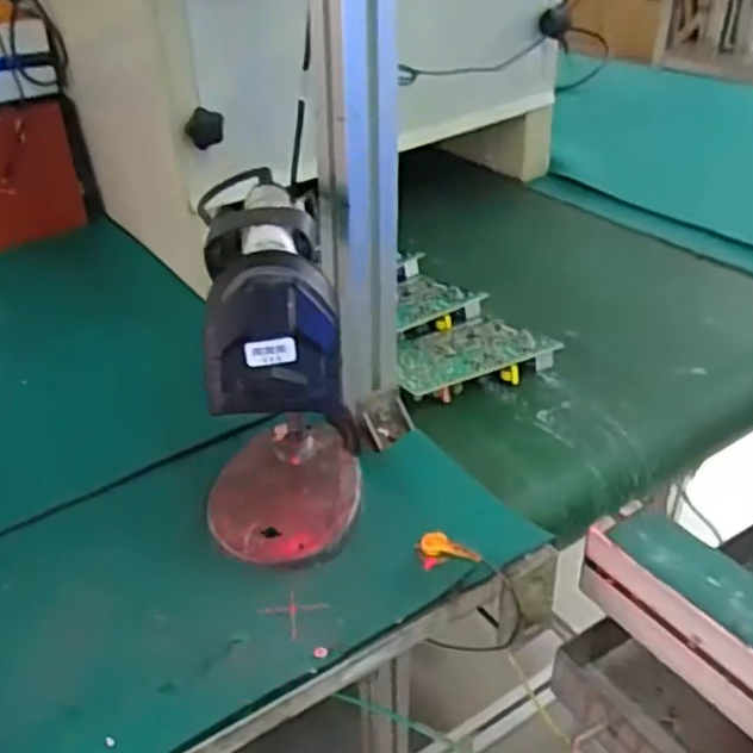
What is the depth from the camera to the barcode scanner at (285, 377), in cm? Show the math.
Edges: (268, 168), (281, 566)
True size across the line of sight ≈ 25.8 cm
Size in the image = √((281 − 268)² + (566 − 168)²) = 398 px
Focal length ≈ 780 px
Distance = focal length × true size ÷ size in the image = 780 × 25.8 ÷ 398 = 50.6 cm
